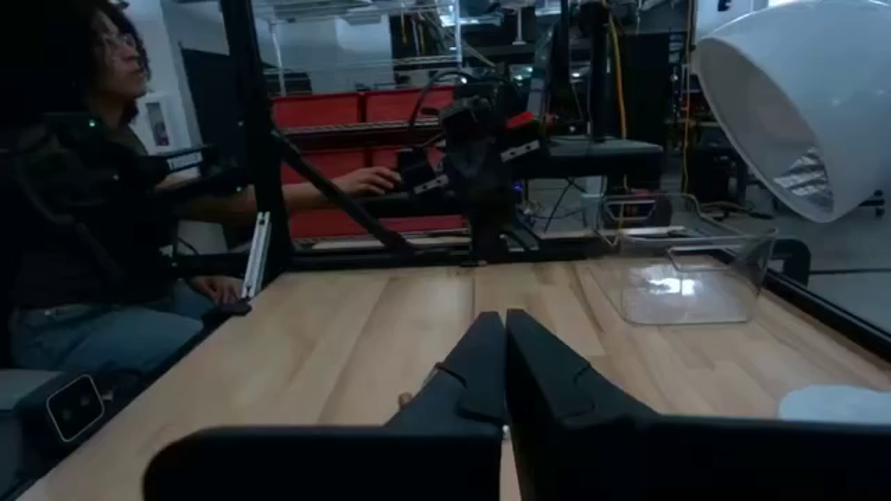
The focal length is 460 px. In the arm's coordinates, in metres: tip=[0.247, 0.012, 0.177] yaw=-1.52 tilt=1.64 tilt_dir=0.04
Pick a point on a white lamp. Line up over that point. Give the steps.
White lamp: at (794, 63)
Going straight down, the gripper lands: below the image
Error right in the image ≈ 0.162 m
Error up in the image ≈ 0.135 m
Image right, in the arm's axes = (cos(yaw), sin(yaw)) = (cos(-1.52), sin(-1.52)) = (0.051, -0.999)
Image up, in the arm's axes = (-sin(yaw), cos(yaw)) = (0.999, 0.051)
Move = error right · image right + error up · image up = 0.162 · (0.051, -0.999) + 0.135 · (0.999, 0.051) = (0.143, -0.155) m
Target = tip + move = (0.247, 0.012) + (0.143, -0.155) = (0.390, -0.143) m
Length of the move = √(0.143² + (-0.155)²) = 0.211 m
Lined up before moving (within 0.02 m)? 0.211 ≥ 0.02, so no
